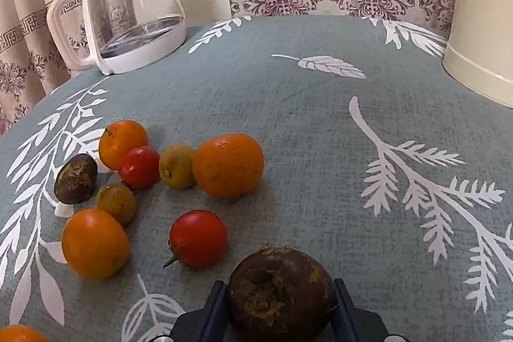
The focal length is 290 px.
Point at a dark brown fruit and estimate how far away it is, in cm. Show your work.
Position in the image: (282, 297)
Opposite edges: (229, 297), (333, 297)
Apparent size = 333 - 229 = 104 px
Real size ≈ 3.9 cm
Depth = focal length * real size / apparent size = 290 * 3.9 / 104 = 10.9 cm
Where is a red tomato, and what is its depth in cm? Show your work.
Position in the image: (198, 238)
Opposite edges: (170, 250), (226, 228)
Apparent size = sqrt((226 - 170)^2 + (250 - 228)^2) = 60 px
Real size ≈ 2.9 cm
Depth = focal length * real size / apparent size = 290 * 2.9 / 60 = 14.0 cm
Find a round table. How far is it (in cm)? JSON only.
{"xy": [305, 113], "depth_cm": 20.9}
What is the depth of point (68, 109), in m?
0.288
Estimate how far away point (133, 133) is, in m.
0.184
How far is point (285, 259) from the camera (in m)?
0.107
